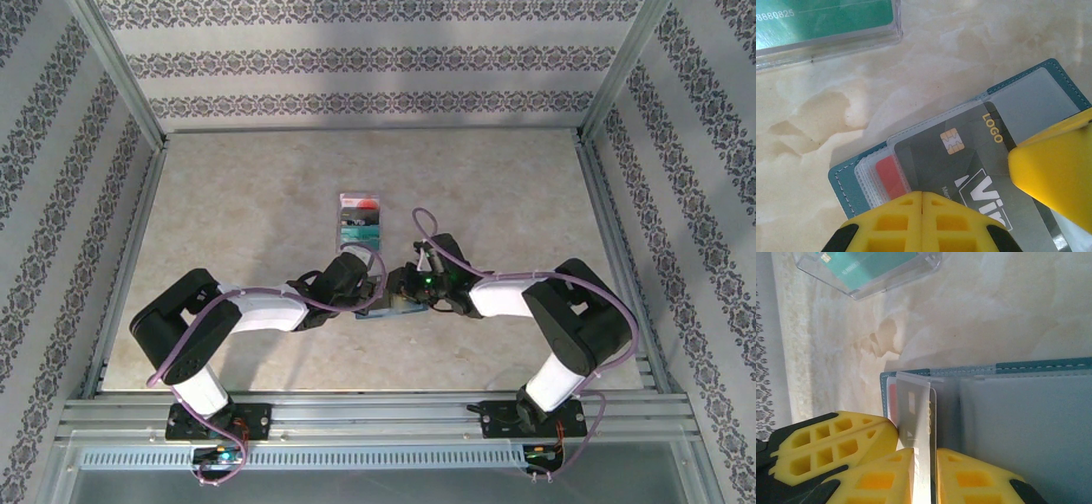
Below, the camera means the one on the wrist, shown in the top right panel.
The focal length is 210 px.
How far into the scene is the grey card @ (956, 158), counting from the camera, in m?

0.099 m

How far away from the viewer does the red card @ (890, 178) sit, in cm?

9.6 cm

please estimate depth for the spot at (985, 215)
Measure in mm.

94 mm

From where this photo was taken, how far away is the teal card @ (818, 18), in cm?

10.2 cm

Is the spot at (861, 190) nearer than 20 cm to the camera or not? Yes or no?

Yes

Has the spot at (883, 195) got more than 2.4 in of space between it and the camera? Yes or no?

Yes

